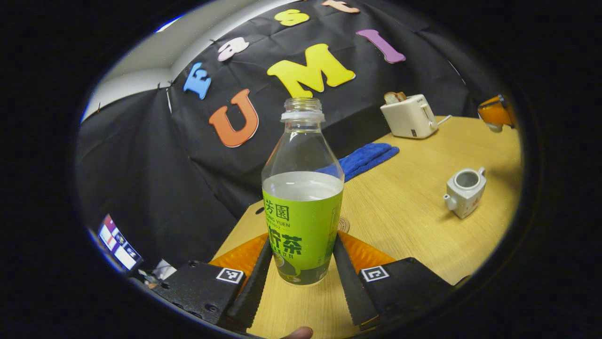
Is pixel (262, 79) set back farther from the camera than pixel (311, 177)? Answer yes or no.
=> Yes.
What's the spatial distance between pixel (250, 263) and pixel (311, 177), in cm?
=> 8.2 centimetres.
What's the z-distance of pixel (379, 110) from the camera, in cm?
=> 58.7 centimetres.
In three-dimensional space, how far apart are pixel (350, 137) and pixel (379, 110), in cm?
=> 22.1 centimetres.
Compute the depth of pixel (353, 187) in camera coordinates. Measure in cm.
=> 39.7 centimetres.
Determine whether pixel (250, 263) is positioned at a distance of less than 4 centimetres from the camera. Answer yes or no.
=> No.
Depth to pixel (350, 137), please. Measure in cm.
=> 62.0 centimetres.
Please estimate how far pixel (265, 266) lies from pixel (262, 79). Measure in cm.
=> 78.5 centimetres.
